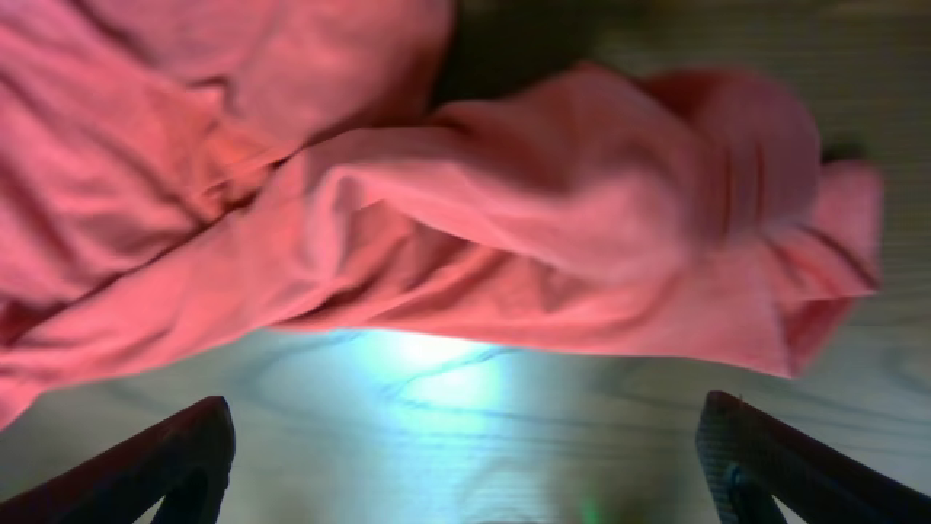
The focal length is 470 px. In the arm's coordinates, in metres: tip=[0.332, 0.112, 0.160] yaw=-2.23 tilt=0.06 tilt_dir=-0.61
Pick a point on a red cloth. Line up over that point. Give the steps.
Red cloth: at (234, 157)
Going straight down, the gripper lands at: (463, 233)
Error right in the picture: about -0.121 m
Error up in the picture: about 0.027 m
Picture right, in the arm's axes = (cos(yaw), sin(yaw)) = (cos(-2.23), sin(-2.23)) = (-0.612, -0.790)
Picture up, in the arm's axes = (-sin(yaw), cos(yaw)) = (0.790, -0.612)
Move = error right * picture right + error up * picture up = -0.121 * (-0.612, -0.790) + 0.027 * (0.790, -0.612) = (0.095, 0.079) m
New position = tip + move = (0.332, 0.112) + (0.095, 0.079) = (0.427, 0.191) m
Length of the move = sqrt(0.095^2 + 0.079^2) = 0.124 m
Lined up before the move (within 0.02 m)? 0.124 >= 0.02, so no
